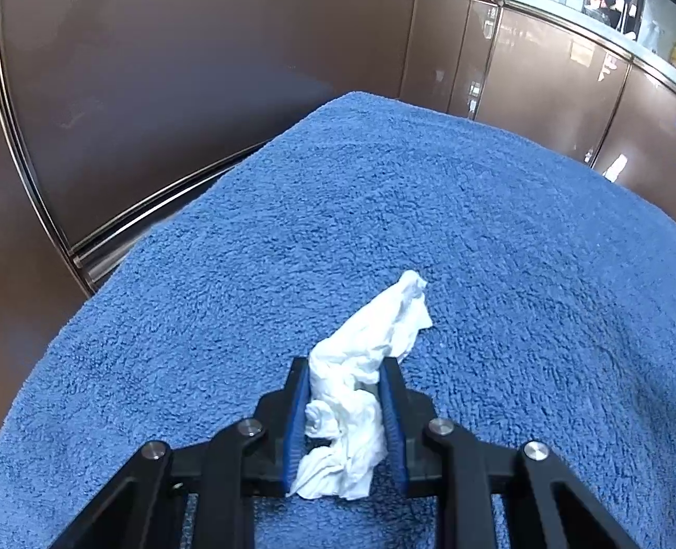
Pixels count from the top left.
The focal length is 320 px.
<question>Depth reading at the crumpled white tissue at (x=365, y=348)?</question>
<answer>Roughly 11.5 centimeters from the viewpoint.</answer>
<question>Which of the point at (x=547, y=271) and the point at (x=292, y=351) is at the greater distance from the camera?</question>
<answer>The point at (x=547, y=271).</answer>
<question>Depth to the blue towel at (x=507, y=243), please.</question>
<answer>The camera is 20.1 centimeters from the blue towel at (x=507, y=243).</answer>
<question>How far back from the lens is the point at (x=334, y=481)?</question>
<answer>10.0 centimeters, roughly.</answer>
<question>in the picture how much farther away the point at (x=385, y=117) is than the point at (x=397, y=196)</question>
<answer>Roughly 11.7 centimeters.</answer>
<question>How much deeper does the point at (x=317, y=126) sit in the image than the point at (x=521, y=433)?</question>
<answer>My estimate is 19.3 centimeters.</answer>
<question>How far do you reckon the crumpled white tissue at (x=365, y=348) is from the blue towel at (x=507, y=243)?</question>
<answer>That's roughly 14.6 centimeters.</answer>
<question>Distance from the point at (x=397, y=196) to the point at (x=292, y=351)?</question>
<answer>It comes to 13.5 centimeters.</answer>
